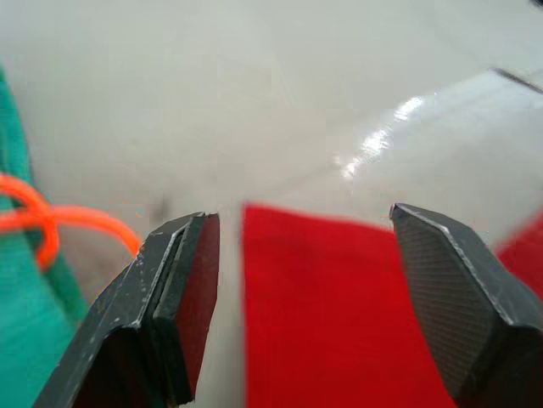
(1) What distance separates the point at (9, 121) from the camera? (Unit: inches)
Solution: 5.8
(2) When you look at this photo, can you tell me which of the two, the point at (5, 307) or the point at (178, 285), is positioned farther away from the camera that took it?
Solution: point at (5, 307)
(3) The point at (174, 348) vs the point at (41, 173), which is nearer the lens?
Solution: point at (174, 348)
